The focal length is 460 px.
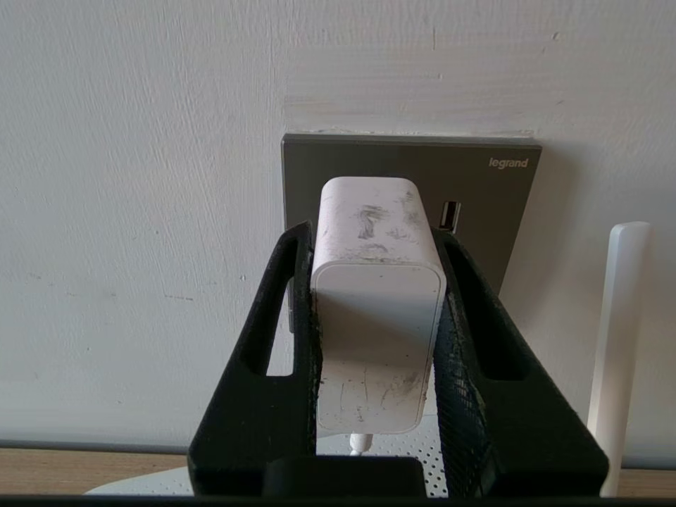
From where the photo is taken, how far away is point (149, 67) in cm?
15.2

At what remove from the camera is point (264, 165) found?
0.170m

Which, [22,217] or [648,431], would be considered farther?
[648,431]

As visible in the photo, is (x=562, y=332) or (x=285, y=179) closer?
(x=285, y=179)

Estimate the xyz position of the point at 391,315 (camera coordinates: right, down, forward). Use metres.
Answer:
(0.012, 0.014, 0.101)

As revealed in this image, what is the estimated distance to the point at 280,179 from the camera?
17.2 cm

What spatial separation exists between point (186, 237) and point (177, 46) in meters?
0.073

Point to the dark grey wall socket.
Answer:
(484, 190)

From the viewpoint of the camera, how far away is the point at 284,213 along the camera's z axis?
0.172 meters

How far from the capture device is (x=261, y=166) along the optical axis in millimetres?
170

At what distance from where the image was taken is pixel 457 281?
10.9cm

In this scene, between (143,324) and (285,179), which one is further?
(143,324)

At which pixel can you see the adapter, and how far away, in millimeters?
(374, 309), 101 millimeters

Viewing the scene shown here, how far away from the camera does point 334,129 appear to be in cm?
16.1

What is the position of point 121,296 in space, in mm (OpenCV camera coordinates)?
(-98, 19, 206)

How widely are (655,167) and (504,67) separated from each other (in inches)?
2.72

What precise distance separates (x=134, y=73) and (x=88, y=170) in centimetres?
4.4

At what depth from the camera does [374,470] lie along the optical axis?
6.1cm

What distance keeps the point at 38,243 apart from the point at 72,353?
0.065 metres
